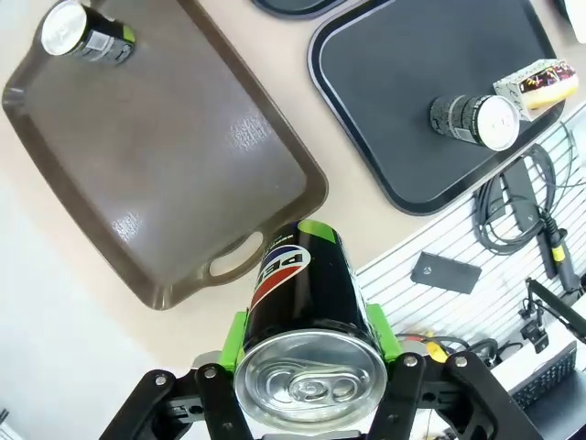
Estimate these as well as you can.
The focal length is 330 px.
the depth at point (63, 379) (cm)?
=> 51.5
the depth at point (427, 267) (cm)?
=> 60.0
the depth at the can at pixel (306, 302) (cm)?
=> 11.7
the depth at point (97, 335) (cm)?
=> 46.3
the depth at point (314, 324) (cm)?
=> 10.4
the depth at point (495, 185) (cm)?
=> 54.3
